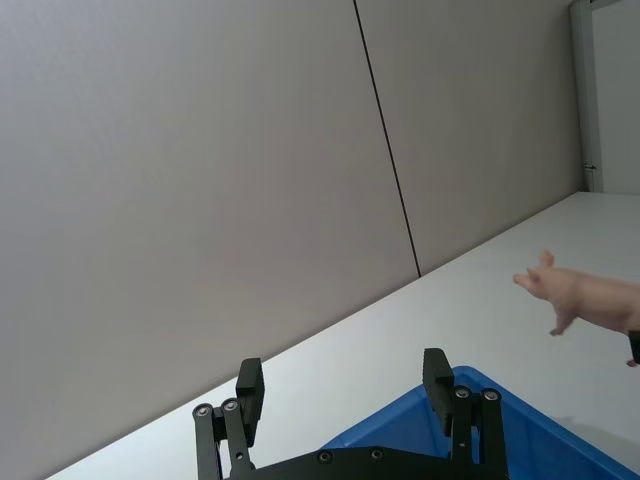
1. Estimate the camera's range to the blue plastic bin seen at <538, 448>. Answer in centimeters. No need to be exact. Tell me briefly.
It's about 27 cm away.
